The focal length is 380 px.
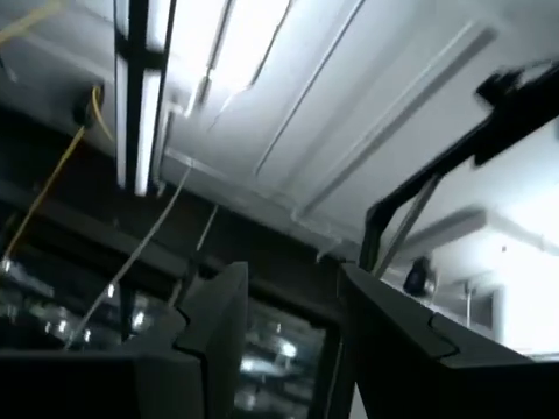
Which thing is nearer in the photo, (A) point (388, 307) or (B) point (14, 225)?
(A) point (388, 307)

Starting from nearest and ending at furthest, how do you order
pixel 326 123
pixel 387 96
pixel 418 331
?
pixel 418 331 < pixel 387 96 < pixel 326 123

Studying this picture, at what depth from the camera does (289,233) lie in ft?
5.237

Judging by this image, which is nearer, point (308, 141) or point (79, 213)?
point (308, 141)

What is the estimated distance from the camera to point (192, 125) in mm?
1198

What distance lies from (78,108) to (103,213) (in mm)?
440

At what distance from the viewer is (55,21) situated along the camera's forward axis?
101.8cm

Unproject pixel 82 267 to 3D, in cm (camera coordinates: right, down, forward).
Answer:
(-83.5, 24.3, 153.5)

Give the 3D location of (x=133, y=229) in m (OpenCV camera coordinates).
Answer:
(-0.611, 0.085, 1.535)

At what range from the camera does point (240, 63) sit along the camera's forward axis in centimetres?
95.1

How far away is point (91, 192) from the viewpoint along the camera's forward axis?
60.09 inches

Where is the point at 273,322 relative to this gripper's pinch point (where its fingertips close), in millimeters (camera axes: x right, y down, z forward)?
(-33, 474, 1529)

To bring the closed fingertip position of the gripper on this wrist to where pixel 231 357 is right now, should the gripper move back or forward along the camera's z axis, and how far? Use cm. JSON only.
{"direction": "back", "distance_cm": 3.1}

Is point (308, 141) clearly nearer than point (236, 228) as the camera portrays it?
Yes

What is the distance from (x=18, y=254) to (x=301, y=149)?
1.253 m

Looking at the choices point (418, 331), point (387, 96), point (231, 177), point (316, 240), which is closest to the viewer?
point (418, 331)

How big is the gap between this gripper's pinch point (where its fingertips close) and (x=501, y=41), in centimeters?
95.8

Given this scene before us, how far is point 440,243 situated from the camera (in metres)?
1.285

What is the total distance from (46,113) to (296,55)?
100.7 cm

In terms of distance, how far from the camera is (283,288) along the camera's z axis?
1581 millimetres

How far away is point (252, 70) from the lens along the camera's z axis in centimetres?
96.4

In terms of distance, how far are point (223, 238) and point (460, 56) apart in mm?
1066

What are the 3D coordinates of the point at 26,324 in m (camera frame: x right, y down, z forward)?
(-1.048, 0.474, 1.478)

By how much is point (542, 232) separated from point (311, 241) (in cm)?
78.4

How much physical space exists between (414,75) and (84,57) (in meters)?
0.939

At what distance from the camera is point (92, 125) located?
1.349 metres

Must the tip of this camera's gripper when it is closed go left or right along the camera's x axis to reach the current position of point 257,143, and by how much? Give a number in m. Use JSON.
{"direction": "left", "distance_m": 0.076}
